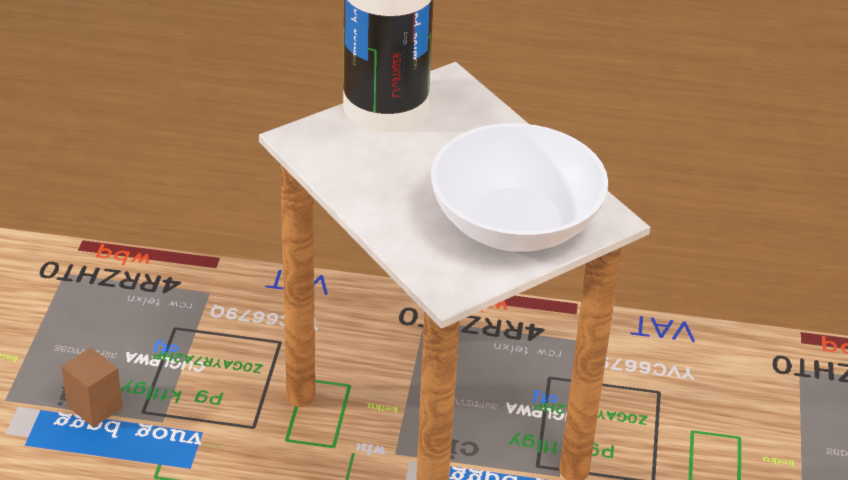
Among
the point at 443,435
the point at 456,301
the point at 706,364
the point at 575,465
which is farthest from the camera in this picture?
the point at 706,364

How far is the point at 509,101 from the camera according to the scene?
9.439 feet

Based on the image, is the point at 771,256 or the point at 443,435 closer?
the point at 443,435

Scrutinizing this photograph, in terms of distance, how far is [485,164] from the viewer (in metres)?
1.093

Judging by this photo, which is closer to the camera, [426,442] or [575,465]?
[426,442]

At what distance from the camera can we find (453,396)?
107.9 centimetres

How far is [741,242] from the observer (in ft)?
8.595

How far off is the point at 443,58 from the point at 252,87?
1.116ft

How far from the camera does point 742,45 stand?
3028 millimetres

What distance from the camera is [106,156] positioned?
2727mm

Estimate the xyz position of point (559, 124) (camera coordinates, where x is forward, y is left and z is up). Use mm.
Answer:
(2833, -226, 192)

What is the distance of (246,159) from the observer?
2.733m

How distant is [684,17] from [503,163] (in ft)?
6.788

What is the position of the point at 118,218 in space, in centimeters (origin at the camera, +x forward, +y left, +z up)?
(261.2, 46.9, 3.3)

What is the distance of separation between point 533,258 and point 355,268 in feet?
4.938

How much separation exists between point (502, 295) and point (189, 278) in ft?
1.407

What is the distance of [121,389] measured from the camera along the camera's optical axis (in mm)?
1287
